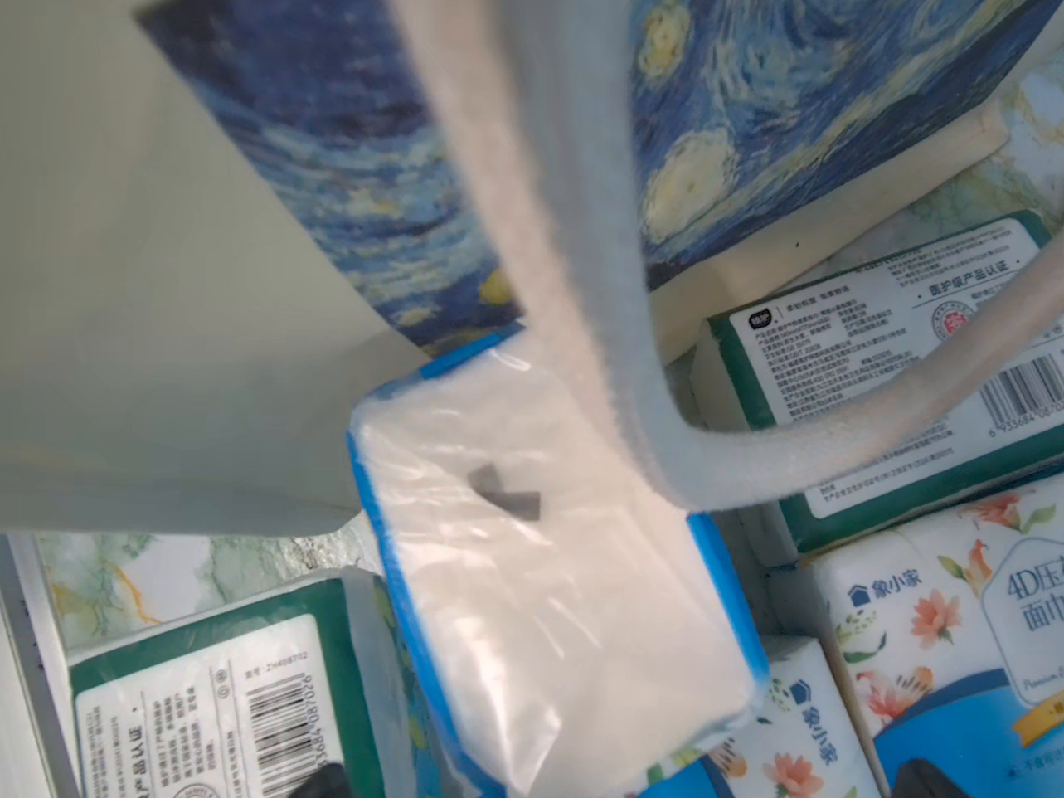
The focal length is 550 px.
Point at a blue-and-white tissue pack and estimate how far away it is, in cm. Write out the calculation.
Location: (570, 600)
Endpoints: (445, 357), (649, 782)
Size in pixels = sqrt((649 - 445)^2 + (782 - 357)^2) = 471 px
Actual size ≈ 9.6 cm
Depth = focal length * actual size / size in pixels = 550 * 9.6 / 471 = 11.2 cm
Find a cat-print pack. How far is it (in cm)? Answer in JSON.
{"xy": [1045, 634], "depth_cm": 17.8}
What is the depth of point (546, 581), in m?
0.119
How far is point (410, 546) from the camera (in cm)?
11.7
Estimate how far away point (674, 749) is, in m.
0.116
